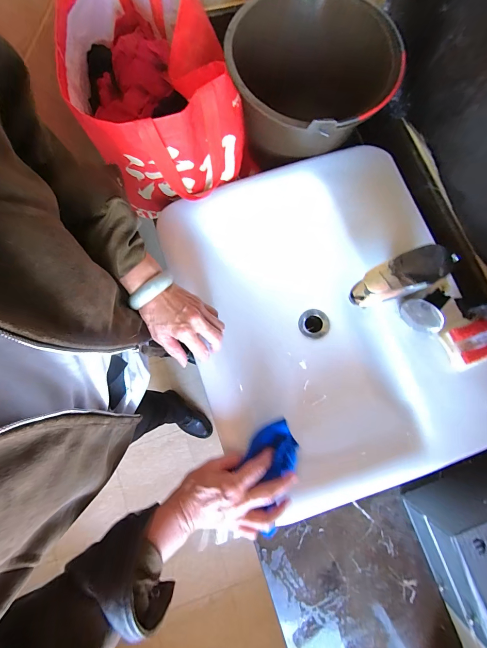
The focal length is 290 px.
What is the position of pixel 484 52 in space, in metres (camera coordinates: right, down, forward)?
(0.254, -0.287, 0.304)

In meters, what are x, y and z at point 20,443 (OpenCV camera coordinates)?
(-0.130, 0.070, 0.168)

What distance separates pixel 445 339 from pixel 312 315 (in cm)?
22.6

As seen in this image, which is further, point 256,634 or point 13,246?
point 256,634

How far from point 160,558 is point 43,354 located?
0.918 ft

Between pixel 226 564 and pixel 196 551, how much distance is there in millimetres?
118

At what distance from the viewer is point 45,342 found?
0.559 ft

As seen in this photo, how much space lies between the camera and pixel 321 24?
18.70 inches

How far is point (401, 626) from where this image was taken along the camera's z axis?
464 millimetres

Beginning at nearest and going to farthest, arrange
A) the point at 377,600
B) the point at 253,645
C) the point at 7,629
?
the point at 7,629
the point at 377,600
the point at 253,645

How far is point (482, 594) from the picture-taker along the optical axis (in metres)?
0.361

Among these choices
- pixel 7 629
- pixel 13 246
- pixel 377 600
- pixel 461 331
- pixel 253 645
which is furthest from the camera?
pixel 253 645

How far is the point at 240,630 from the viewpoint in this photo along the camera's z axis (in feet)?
3.251

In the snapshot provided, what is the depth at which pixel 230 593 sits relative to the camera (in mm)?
1030

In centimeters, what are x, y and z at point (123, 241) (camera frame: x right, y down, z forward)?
(-14.2, -9.7, 33.9)

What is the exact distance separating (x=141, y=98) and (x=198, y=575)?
4.576ft

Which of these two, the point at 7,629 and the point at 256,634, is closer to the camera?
the point at 7,629

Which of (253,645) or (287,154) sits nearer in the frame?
(287,154)

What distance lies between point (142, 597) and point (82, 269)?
32.0cm

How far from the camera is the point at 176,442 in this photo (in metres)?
1.141

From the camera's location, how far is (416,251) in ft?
1.160

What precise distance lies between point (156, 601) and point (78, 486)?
8.89 inches

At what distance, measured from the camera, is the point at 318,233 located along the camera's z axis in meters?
0.529
